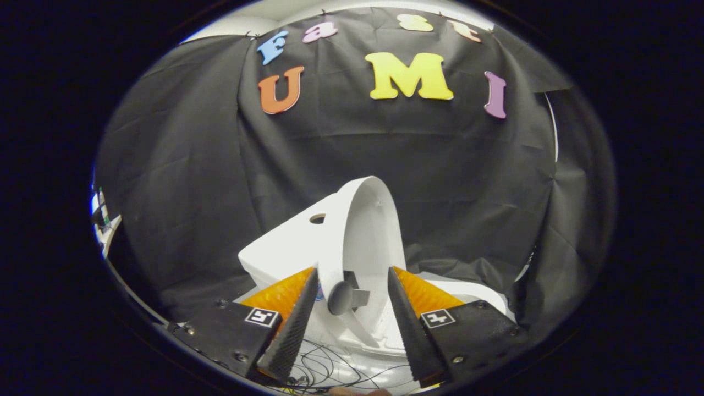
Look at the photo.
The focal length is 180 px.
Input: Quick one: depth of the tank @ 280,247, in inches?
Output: That's 8.7 in.
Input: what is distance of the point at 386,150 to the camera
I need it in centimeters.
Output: About 82.7 cm.
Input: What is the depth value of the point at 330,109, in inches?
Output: That's 30.9 in.
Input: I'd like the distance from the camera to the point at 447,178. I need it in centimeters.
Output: Roughly 81.0 cm.
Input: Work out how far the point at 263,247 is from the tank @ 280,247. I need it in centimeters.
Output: Approximately 2.7 cm.
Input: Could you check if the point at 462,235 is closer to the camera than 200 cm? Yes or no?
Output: yes
